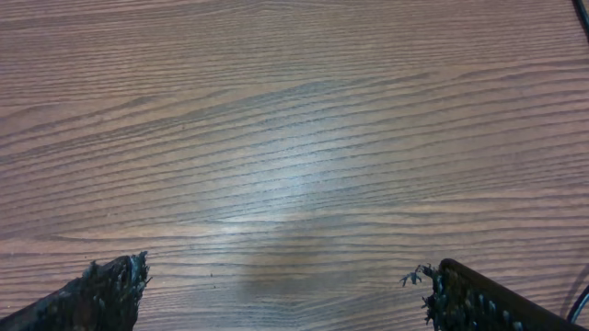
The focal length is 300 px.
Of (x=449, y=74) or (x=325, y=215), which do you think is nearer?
(x=325, y=215)

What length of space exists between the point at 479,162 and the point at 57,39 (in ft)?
1.37

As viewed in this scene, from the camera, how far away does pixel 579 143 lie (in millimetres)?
273

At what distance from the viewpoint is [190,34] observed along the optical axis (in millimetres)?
290

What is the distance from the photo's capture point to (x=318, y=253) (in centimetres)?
25.2

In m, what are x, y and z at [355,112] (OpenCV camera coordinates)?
(0.059, -0.047, 0.277)

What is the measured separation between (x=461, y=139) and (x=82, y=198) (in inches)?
13.52

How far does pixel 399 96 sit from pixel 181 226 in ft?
0.75

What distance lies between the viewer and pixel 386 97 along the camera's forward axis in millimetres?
280

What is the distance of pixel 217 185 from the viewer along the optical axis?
0.26 metres

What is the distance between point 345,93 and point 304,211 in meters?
0.12

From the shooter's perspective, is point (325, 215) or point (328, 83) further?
point (328, 83)

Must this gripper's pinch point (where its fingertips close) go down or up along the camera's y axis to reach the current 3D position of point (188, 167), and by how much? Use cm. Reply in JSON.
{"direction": "up", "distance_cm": 3.1}

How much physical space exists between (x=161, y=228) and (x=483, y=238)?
27.7 centimetres

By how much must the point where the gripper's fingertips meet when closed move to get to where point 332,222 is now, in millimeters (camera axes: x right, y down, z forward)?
(35, 16, 162)

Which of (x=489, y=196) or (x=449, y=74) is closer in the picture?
(x=489, y=196)

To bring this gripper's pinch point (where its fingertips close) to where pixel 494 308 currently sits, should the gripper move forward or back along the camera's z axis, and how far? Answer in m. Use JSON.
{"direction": "back", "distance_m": 0.026}

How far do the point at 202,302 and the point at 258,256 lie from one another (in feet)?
0.19

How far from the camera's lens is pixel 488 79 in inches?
11.19

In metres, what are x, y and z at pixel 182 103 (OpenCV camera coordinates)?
(-0.102, -0.056, 0.277)

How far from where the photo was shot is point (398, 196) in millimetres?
262

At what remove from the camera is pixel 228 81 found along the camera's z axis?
0.28 meters

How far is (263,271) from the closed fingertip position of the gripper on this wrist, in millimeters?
165

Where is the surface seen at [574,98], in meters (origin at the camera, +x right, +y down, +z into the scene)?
(0.268, -0.062, 0.281)

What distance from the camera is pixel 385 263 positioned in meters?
0.25
